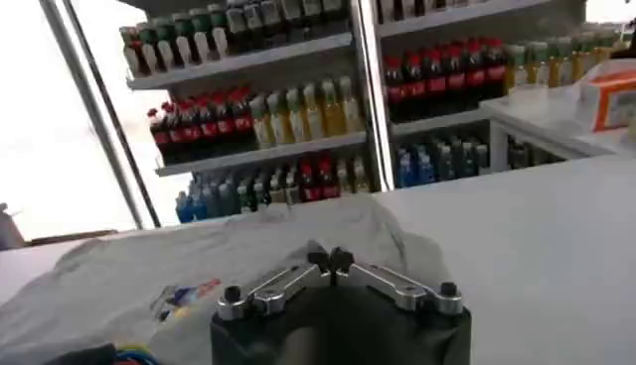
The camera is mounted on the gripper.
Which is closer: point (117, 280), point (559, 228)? point (559, 228)
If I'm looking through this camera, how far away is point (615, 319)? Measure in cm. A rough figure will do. about 26 cm
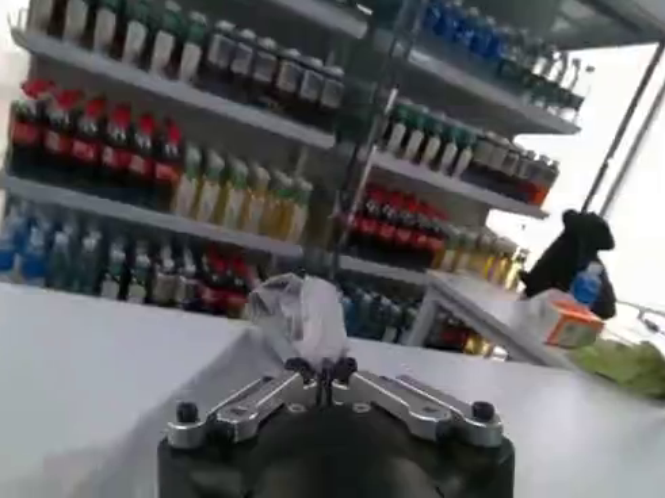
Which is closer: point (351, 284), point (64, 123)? point (64, 123)
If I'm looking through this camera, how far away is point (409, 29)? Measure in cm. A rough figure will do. about 126 cm
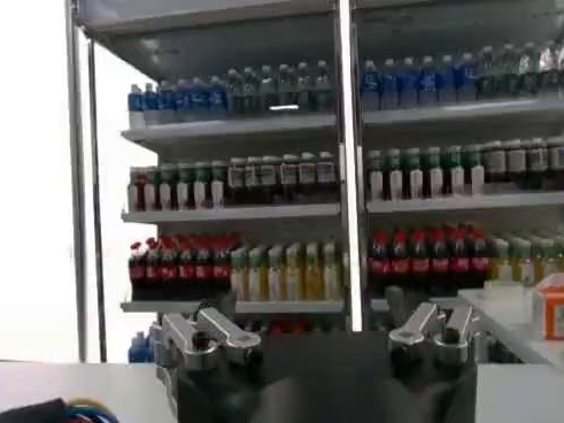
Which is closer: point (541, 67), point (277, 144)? point (541, 67)
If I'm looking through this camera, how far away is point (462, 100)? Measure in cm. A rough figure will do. about 141 cm
